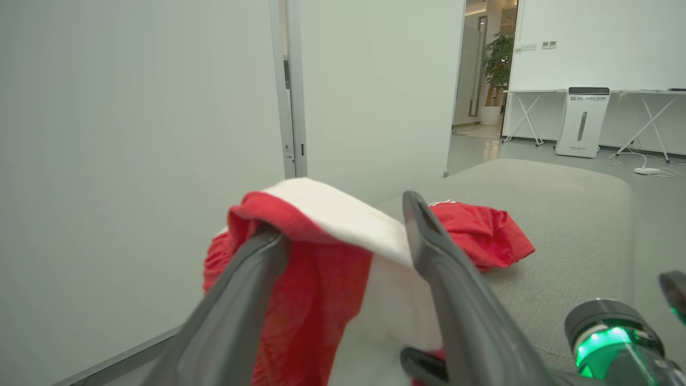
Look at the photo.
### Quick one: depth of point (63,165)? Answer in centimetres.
46.7 centimetres

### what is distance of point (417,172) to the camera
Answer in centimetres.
129.8 centimetres

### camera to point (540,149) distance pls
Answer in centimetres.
321.9 centimetres

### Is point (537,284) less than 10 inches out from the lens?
no

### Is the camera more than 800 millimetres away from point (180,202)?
no

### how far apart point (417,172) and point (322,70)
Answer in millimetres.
715 millimetres

